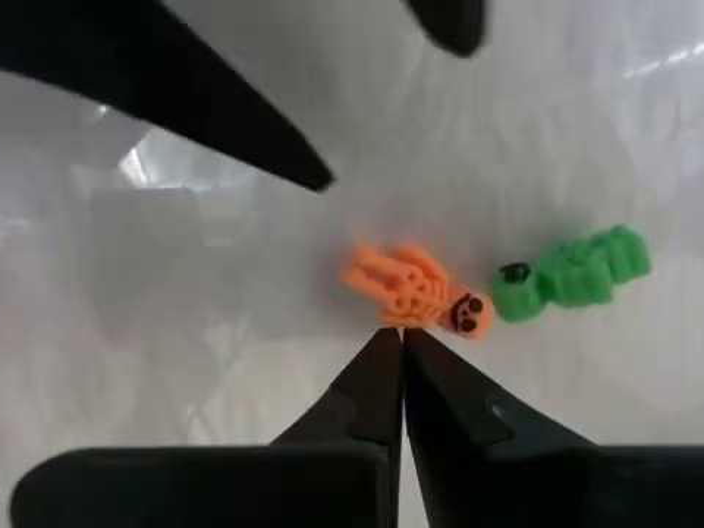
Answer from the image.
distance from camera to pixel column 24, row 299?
10.1 centimetres
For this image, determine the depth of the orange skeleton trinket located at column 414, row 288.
11.0 centimetres
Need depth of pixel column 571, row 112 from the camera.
11.0 centimetres
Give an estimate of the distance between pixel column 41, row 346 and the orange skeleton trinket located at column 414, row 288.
8.4 centimetres
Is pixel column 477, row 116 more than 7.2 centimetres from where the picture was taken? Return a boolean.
true
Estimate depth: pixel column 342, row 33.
9.8 centimetres
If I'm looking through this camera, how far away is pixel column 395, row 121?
10.5 centimetres
